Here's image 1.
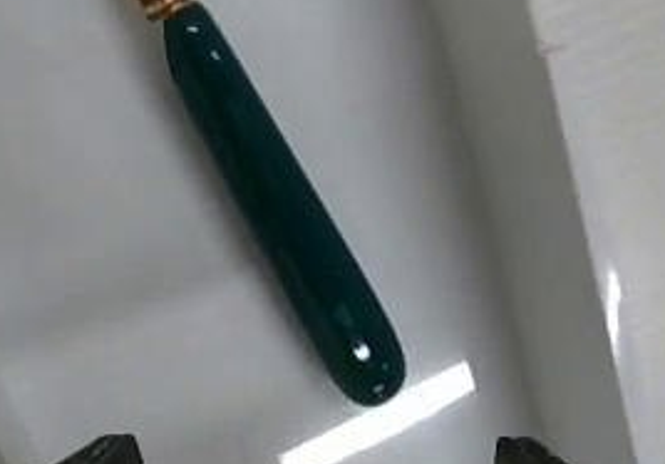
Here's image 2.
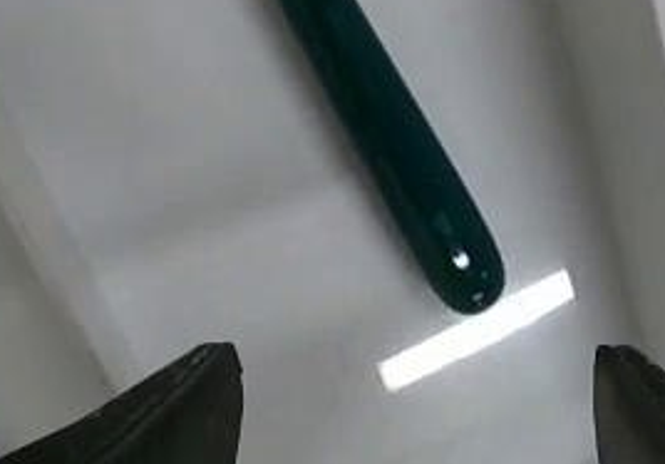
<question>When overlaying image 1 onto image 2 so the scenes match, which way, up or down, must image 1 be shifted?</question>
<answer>Up.</answer>
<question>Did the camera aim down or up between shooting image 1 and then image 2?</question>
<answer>Down.</answer>
